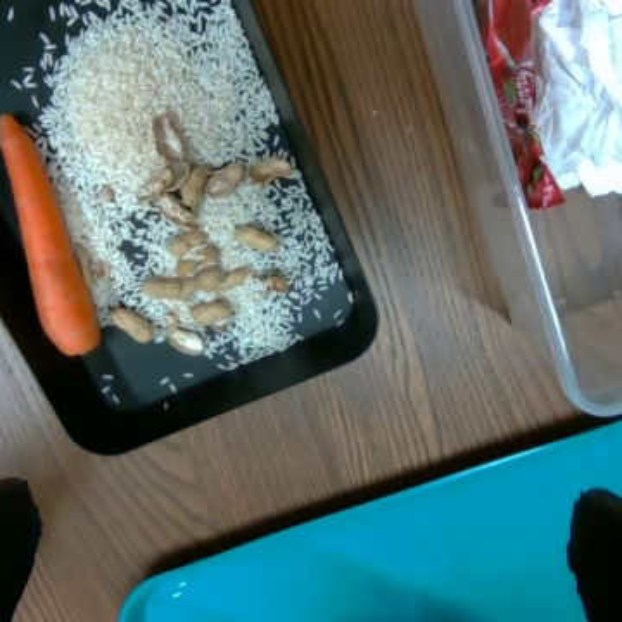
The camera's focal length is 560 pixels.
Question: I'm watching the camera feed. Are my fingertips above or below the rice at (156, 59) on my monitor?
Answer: below

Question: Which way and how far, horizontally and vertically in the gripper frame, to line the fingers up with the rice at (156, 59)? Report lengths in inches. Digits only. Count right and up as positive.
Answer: (-3.1, 2.5)

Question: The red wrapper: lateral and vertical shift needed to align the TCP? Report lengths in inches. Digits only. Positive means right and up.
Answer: (4.0, 2.4)

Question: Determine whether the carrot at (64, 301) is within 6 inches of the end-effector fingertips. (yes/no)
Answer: no

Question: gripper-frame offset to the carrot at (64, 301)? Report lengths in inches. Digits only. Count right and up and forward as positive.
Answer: (-5.2, -2.3, 8.2)

